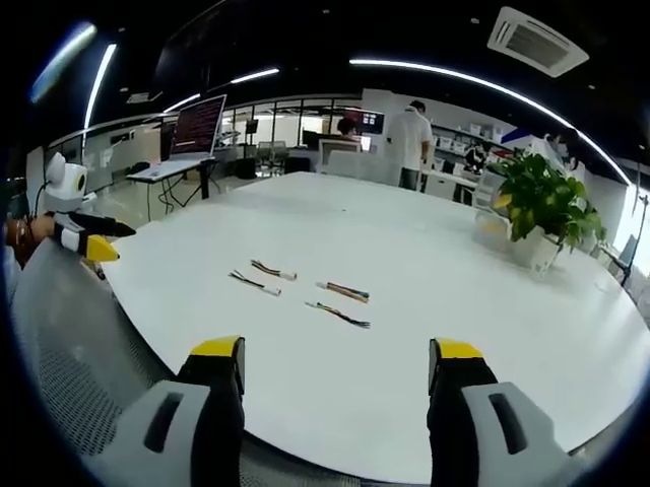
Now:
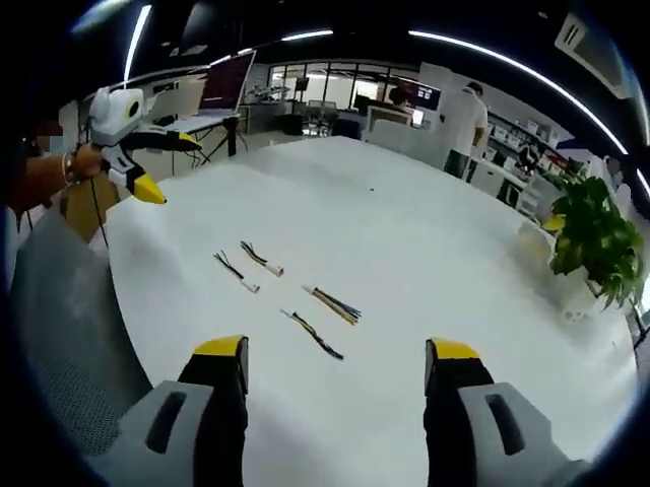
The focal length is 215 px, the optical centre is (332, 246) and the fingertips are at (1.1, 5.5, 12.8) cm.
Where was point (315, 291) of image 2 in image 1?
[328, 285]
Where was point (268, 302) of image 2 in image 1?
[292, 300]
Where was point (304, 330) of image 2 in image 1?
[329, 313]
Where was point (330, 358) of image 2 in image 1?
[358, 328]
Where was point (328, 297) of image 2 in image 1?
[341, 287]
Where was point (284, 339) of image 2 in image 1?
[316, 323]
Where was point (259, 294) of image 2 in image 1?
[281, 296]
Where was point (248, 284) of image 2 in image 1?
[270, 290]
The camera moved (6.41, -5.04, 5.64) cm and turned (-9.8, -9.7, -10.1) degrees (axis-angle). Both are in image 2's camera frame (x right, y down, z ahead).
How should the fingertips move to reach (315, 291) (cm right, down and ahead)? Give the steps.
Match in image 1: (328, 285)
Lens distortion: small
Without the rotation = (328, 285) rotated by (9.8, 9.7, 10.1) degrees = (361, 250)
Parallax in x = 361 − 315 = 46 px
Pixels from centre = 361 − 332 = 29 px
Depth = (focal length × move right − pixels from centre × move ahead) / parallax = (215 × 6.41 − 29 × 5.64) / 46 = (1378.15 − 163.56) / 46 = 1214.59 / 46 = 26.4 cm
Right of the camera ≈ -2.2 cm
Down from the camera ≈ 5.7 cm
From the fingertips = (right, down, depth) − fingertips = (-2.2, 5.7, 26.4) − (1.1, 5.5, 12.8) = (-3.3, 0.2, 13.6) cm
Would the fingertips close on that exact spot? no
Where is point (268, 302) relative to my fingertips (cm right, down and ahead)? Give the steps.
Match in image 1: (292, 300)
Lens distortion: small
Without the rotation = (292, 300) rotated by (9.8, 9.7, 10.1) degrees = (324, 257)
Parallax in x = 324 − 268 = 56 px
Pixels from centre = 324 − 332 = -8 px
Depth = (focal length × move right − pixels from centre × move ahead) / parallax = (215 × 6.41 − (-8) × 5.64) / 56 = (1378.15 − (-45.12)) / 56 = 1423.27 / 56 = 25.4 cm
Right of the camera ≈ -8.0 cm
Down from the camera ≈ 7.1 cm
From the fingertips = (right, down, depth) − fingertips = (-8.0, 7.1, 25.4) − (1.1, 5.5, 12.8) = (-9.1, 1.6, 12.6) cm
Would the fingertips close on that exact spot? no
